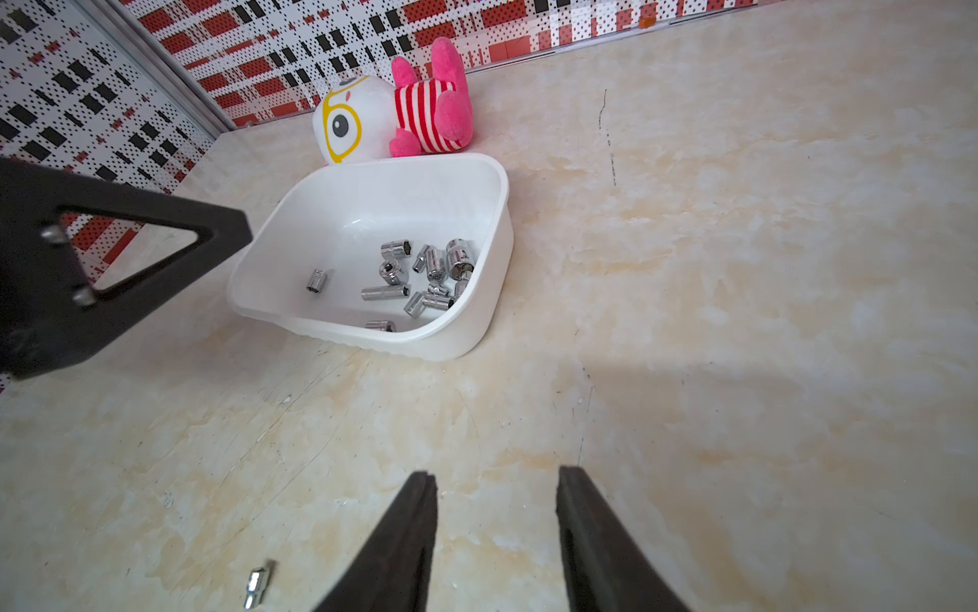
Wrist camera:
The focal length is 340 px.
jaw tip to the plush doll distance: 39.1 centimeters
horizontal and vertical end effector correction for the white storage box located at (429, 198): Left: 6.3 centimeters / up: 2.2 centimeters
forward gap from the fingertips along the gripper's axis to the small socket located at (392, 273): 23.3 centimeters
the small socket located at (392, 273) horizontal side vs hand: Left
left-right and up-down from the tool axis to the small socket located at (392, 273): Left: 9.4 centimeters / down: 3.2 centimeters
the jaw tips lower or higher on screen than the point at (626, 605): Higher
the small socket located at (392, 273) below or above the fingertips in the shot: Above
